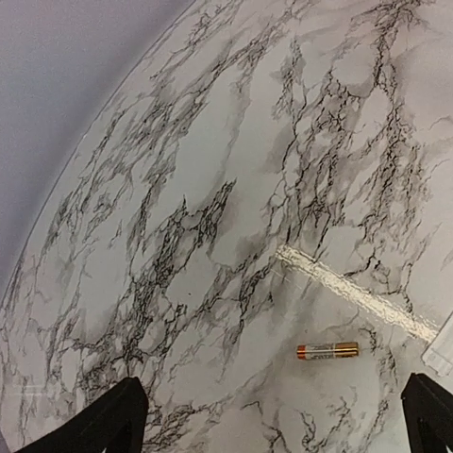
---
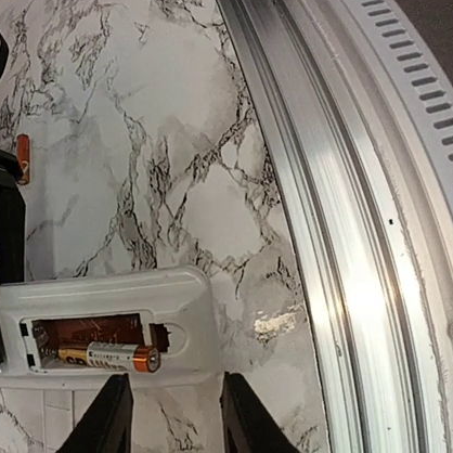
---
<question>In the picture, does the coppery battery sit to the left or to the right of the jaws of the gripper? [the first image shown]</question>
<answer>right</answer>
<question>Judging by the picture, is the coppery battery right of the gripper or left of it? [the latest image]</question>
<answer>left</answer>
